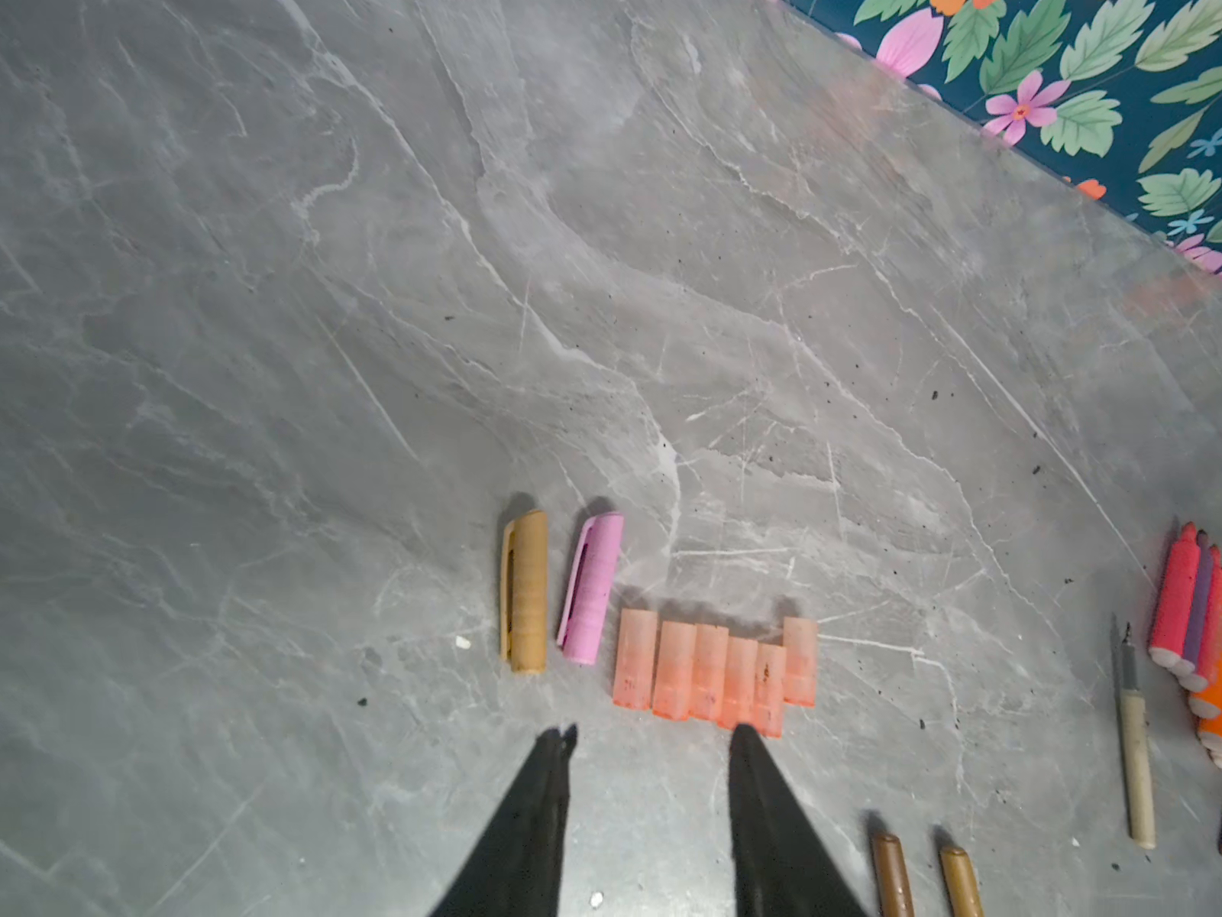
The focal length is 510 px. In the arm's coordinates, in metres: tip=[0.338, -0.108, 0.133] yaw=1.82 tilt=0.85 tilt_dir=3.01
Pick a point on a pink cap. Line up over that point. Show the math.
Pink cap: pixel (597, 552)
Where the gripper would land: (537, 690)
Gap right in the picture ≈ 0.018 m
Gap up in the picture ≈ 0.050 m
Picture right, in the arm's axes = (cos(yaw), sin(yaw)) = (cos(1.82), sin(1.82)) = (-0.247, 0.969)
Picture up, in the arm's axes = (-sin(yaw), cos(yaw)) = (-0.969, -0.247)
Move = gap right * picture right + gap up * picture up = 0.018 * (-0.247, 0.969) + 0.050 * (-0.969, -0.247) = (-0.053, 0.005) m
Goal = tip + move = (0.338, -0.108) + (-0.053, 0.005) = (0.285, -0.103) m
Distance to move = sqrt((-0.053)^2 + 0.005^2) = 0.053 m
Lined up to begin with (within 0.02 m)? 0.053 >= 0.02, so no
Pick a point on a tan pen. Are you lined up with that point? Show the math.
Tan pen: pixel (1132, 701)
Where the gripper would land: (537, 690)
Gap right in the picture ≈ 0.387 m
Gap up in the picture ≈ -0.020 m
Picture right, in the arm's axes = (cos(yaw), sin(yaw)) = (cos(1.82), sin(1.82)) = (-0.247, 0.969)
Picture up, in the arm's axes = (-sin(yaw), cos(yaw)) = (-0.969, -0.247)
Move = gap right * picture right + gap up * picture up = 0.387 * (-0.247, 0.969) + (-0.020) * (-0.969, -0.247) = (-0.076, 0.380) m
Goal = tip + move = (0.338, -0.108) + (-0.076, 0.380) = (0.262, 0.272) m
Distance to move = sqrt((-0.076)^2 + 0.380^2) = 0.388 m
Lined up (within 0.02 m)? 0.388 >= 0.02, so no
